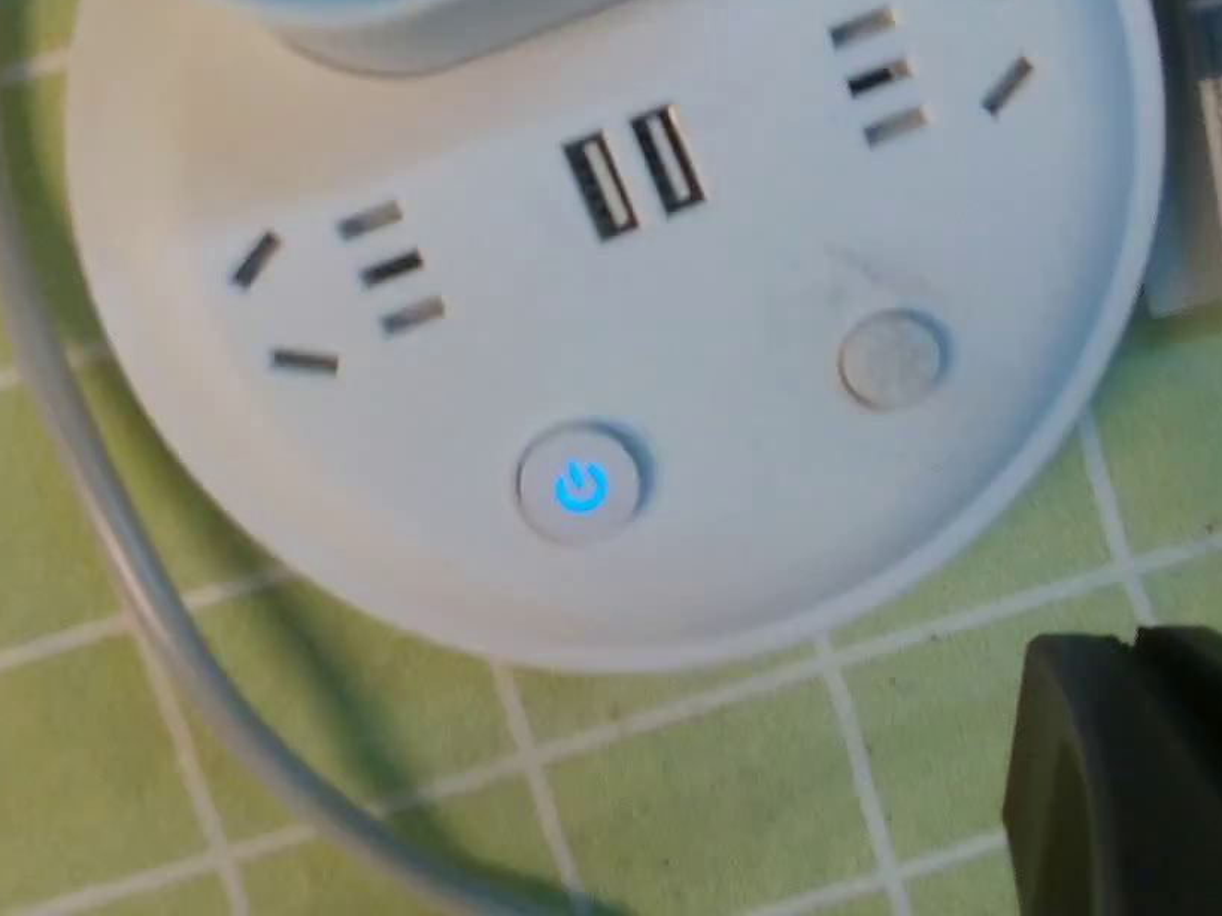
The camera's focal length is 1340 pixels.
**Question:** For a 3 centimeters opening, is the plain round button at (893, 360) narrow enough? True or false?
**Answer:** true

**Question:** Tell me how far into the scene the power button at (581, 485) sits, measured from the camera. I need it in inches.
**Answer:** 6.7

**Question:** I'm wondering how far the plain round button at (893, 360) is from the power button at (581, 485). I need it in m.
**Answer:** 0.042

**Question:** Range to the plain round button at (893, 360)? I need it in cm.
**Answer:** 17.0

